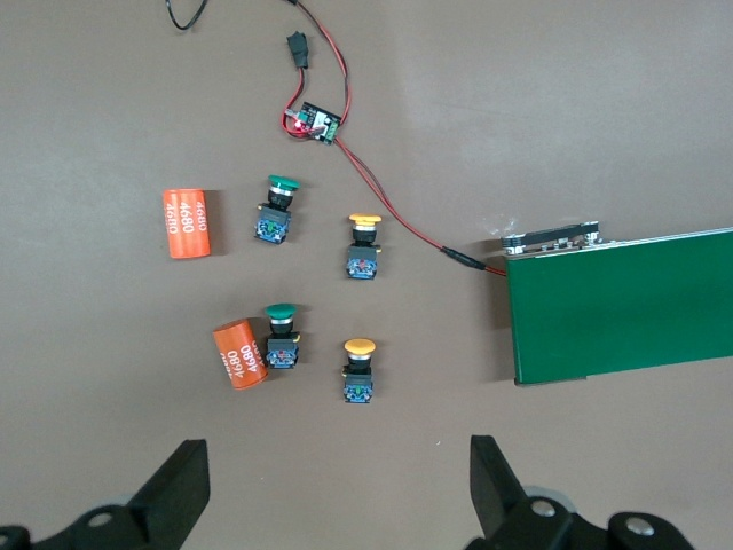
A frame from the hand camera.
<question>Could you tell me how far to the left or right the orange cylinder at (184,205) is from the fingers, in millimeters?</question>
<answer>207 mm left.</answer>
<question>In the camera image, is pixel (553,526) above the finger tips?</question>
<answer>No.</answer>
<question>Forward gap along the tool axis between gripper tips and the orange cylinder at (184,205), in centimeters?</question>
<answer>Roughly 36.4 cm.</answer>
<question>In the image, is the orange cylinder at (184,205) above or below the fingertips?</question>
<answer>Above.</answer>
